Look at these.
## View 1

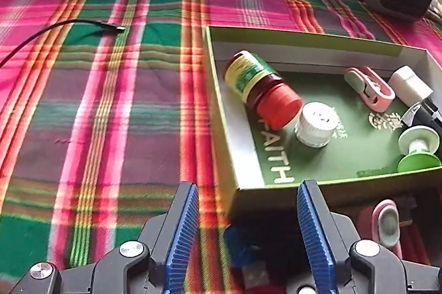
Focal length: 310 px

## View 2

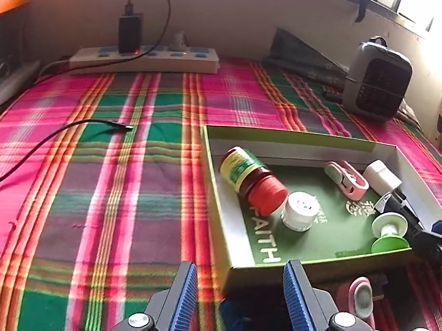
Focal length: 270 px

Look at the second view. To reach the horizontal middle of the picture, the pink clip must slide left.
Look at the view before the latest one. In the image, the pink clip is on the right.
